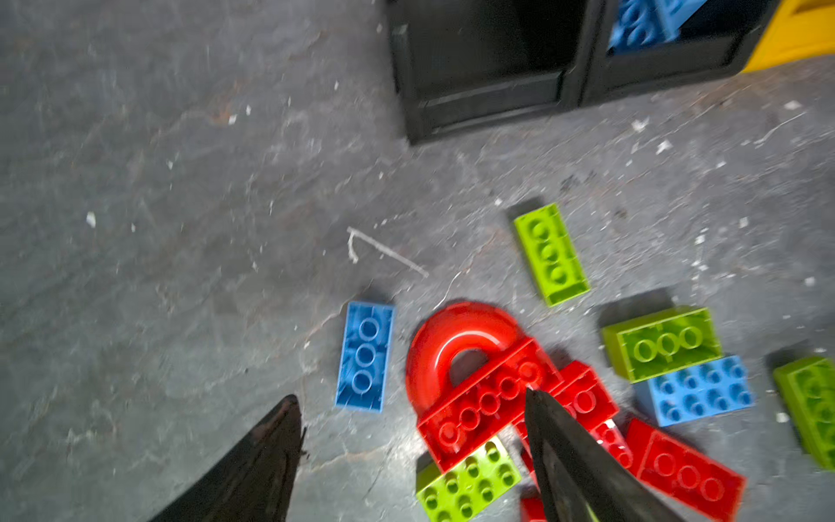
If you sort the studs-up blue brick at (703, 390) and the lime brick at (543, 236) by x ascending, which is at index 0, the studs-up blue brick at (703, 390) or the lime brick at (543, 236)?
the lime brick
Suppose the studs-up blue brick at (703, 390) was the goal and the gripper had been traveling to the right as the camera sees it. Has it stopped short or overshot?
stopped short
